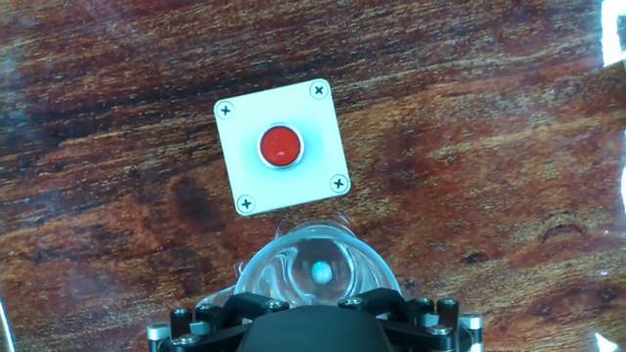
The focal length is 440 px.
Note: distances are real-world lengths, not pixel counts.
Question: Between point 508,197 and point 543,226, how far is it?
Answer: 3.8 centimetres

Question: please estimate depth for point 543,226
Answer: 36.5 centimetres

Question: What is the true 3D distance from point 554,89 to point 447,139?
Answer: 9.6 centimetres

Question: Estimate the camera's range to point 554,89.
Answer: 36.2 centimetres

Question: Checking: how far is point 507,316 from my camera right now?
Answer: 36.6 centimetres

